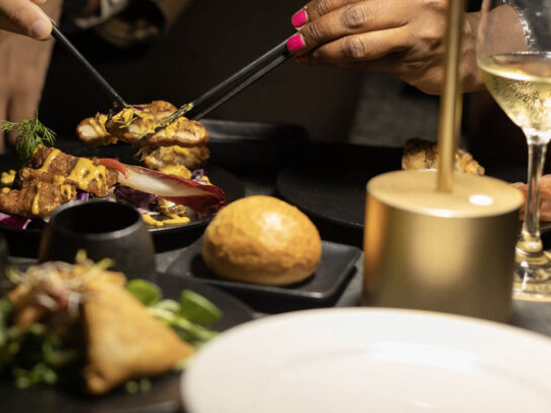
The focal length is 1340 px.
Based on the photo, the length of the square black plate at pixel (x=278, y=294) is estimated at eleven centimetres.
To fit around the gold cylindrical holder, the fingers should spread eight centimetres.
